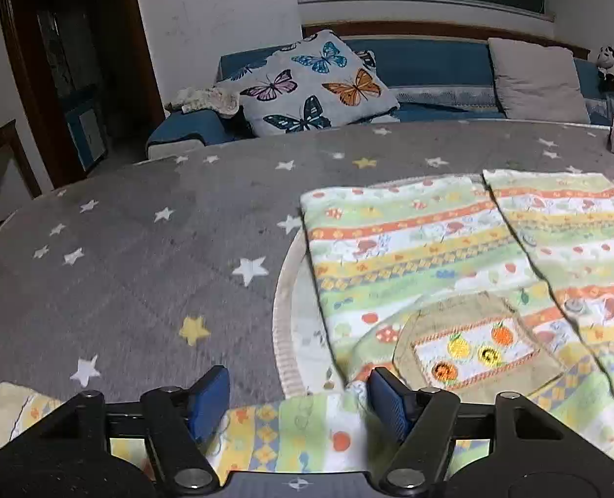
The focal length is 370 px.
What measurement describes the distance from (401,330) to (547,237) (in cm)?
15.9

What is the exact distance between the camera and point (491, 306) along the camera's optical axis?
192 mm

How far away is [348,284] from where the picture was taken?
223mm

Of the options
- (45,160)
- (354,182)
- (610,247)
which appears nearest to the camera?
(610,247)

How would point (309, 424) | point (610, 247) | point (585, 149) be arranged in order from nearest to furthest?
1. point (309, 424)
2. point (610, 247)
3. point (585, 149)

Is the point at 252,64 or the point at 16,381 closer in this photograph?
the point at 16,381

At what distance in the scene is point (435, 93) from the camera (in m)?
1.639

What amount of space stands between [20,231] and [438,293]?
49.7 centimetres

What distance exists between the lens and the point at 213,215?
0.317 meters

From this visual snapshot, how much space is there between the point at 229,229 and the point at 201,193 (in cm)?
8.7

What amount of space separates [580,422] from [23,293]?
419 mm

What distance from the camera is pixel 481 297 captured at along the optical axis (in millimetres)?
198

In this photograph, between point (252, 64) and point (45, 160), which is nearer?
point (252, 64)

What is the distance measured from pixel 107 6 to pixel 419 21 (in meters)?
2.993

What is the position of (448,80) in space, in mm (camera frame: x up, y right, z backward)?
(875, 716, -1628)

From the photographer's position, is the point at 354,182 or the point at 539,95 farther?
the point at 539,95

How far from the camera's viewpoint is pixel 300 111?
4.327 feet

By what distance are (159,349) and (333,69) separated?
4.706 feet

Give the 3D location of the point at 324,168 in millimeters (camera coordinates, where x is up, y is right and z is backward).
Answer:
(84, 18, -372)

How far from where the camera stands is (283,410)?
144mm

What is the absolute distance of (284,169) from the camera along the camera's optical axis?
1.237ft

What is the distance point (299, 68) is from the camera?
1367mm

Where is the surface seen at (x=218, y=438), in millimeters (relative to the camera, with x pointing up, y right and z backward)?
(-83, -39, -142)
